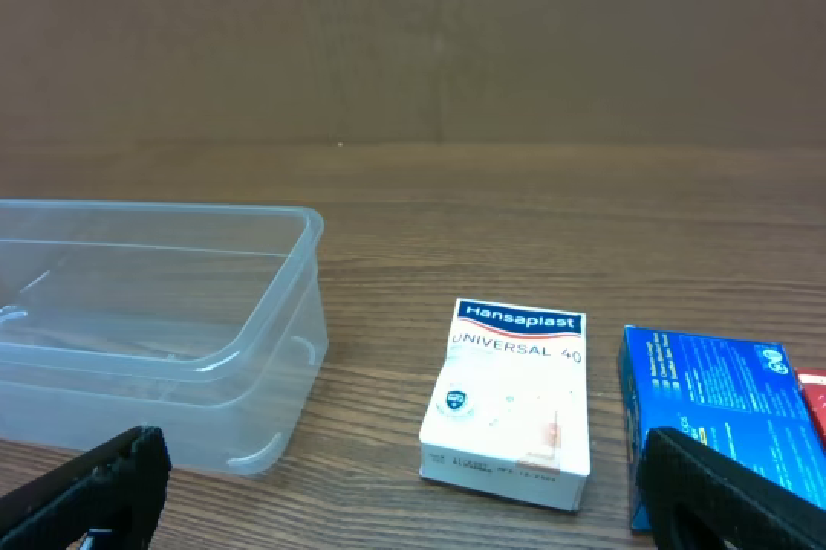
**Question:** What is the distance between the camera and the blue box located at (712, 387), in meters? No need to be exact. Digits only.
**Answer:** 0.25

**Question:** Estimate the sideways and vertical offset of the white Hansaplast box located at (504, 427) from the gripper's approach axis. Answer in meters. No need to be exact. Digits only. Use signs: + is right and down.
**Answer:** 0.05, 0.10

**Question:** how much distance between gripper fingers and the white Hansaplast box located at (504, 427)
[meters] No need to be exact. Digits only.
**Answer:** 0.16

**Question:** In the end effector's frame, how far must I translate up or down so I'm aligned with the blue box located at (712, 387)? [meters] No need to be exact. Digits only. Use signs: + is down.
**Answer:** 0.09

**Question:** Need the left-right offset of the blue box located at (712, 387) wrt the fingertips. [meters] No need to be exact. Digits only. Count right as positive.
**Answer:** 0.16

